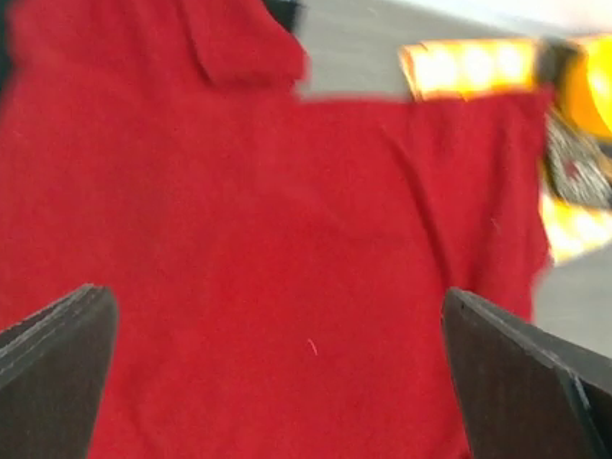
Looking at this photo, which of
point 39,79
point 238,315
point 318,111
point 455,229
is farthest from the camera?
point 455,229

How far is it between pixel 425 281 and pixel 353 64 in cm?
21.2

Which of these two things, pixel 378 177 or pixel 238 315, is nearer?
pixel 238 315

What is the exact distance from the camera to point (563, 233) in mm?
618

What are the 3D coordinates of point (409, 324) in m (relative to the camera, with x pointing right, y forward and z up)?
(0.093, 0.512, -0.086)

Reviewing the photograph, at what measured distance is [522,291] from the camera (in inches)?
22.84

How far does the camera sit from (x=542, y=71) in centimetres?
62.9

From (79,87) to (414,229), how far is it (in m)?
0.316

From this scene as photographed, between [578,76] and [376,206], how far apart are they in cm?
28.6

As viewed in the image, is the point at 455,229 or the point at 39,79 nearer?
the point at 39,79

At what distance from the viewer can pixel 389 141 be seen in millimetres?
526

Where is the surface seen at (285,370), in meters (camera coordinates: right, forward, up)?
(-0.016, 0.446, -0.111)

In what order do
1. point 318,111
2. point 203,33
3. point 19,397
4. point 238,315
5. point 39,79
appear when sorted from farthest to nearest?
point 318,111 > point 238,315 > point 203,33 > point 39,79 > point 19,397

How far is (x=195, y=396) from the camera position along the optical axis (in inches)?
16.05

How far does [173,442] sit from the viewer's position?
0.396m

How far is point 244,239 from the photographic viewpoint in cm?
42.2

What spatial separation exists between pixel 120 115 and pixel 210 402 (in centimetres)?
21.3

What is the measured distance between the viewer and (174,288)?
395 mm

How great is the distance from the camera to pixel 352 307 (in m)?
0.483

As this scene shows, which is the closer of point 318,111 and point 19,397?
point 19,397

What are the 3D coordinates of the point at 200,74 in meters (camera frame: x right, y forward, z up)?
(-0.070, 0.373, 0.103)

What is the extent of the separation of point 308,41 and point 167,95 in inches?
7.31

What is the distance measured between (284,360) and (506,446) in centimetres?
34.8
